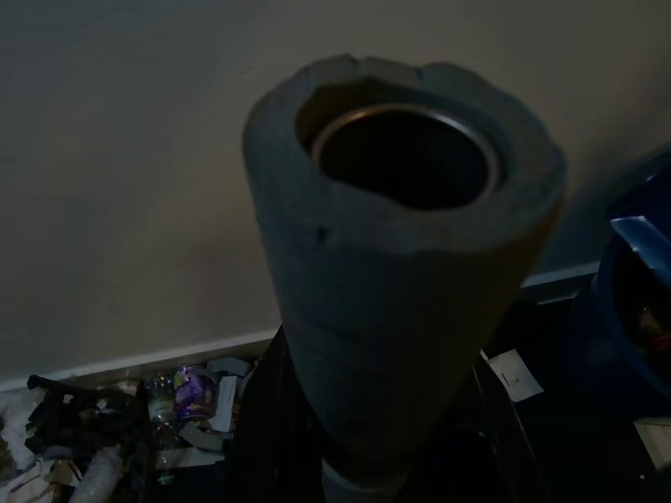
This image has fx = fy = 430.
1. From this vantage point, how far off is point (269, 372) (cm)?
about 7.1 cm
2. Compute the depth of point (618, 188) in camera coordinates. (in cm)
about 50.3 cm
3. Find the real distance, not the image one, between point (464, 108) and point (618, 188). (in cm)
about 55.0 cm
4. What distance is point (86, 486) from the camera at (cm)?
about 65.8 cm
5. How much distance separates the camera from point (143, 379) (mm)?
about 734 mm
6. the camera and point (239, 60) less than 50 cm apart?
yes
